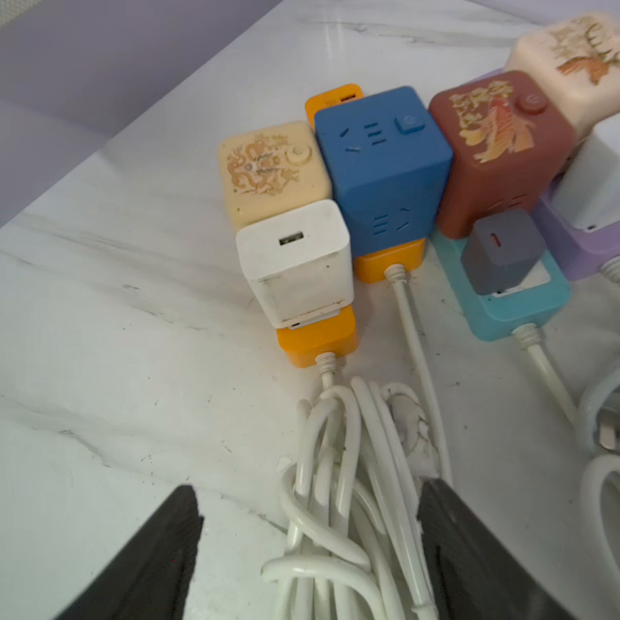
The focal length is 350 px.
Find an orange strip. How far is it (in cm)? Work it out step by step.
Position in the image: (318, 338)
Edge pixels: (284, 351), (356, 327)
Size in pixels = sqrt((356 - 284)^2 + (351 - 327)^2) = 76 px
Physical size: about 4.5 cm
Distance from the camera = focal length * physical size / size in pixels = 350 * 4.5 / 76 = 20.7 cm
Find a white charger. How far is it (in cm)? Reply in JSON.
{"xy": [295, 263], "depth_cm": 15.9}
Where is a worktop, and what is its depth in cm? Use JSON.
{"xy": [58, 375], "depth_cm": 25.9}
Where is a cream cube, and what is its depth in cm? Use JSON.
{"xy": [273, 172], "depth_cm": 18.2}
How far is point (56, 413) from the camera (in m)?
0.25
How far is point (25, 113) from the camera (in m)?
0.33
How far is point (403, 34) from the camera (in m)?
0.35
